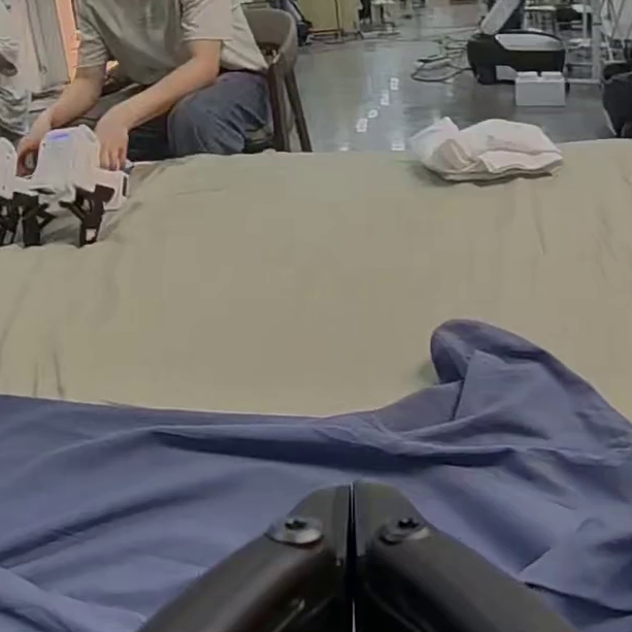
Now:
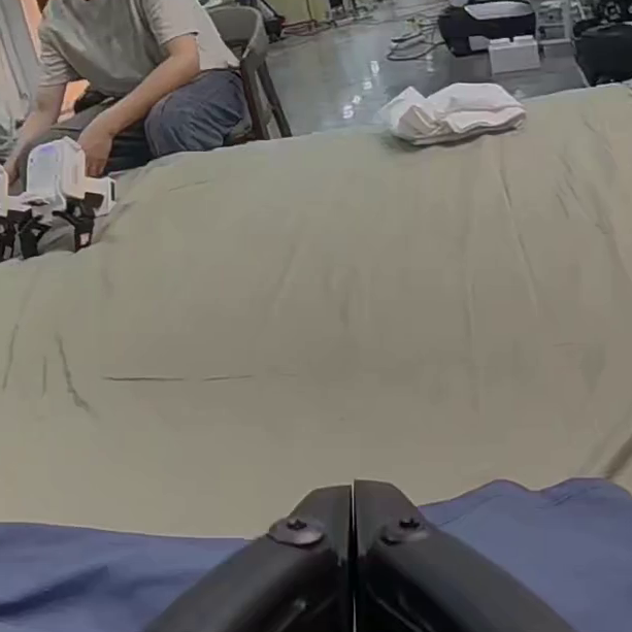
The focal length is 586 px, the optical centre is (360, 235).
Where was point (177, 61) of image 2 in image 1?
[200, 58]
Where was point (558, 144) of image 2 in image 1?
[595, 198]
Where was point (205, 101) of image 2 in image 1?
[232, 102]
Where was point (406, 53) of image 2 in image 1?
[430, 74]
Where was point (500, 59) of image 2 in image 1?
[526, 92]
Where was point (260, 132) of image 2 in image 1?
[281, 141]
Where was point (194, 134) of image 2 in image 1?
[216, 135]
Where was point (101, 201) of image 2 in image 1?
[112, 196]
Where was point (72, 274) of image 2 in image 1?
[75, 271]
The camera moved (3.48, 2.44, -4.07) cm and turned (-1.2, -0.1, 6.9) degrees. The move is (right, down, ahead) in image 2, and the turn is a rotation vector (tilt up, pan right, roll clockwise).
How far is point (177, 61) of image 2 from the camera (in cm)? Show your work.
Match in image 1: (200, 58)
Lens distortion: too large to triangulate
Depth by eye ~ 135.2 cm
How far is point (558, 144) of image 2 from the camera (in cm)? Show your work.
Match in image 1: (595, 198)
Lens distortion: too large to triangulate
Depth by eye ~ 85.4 cm
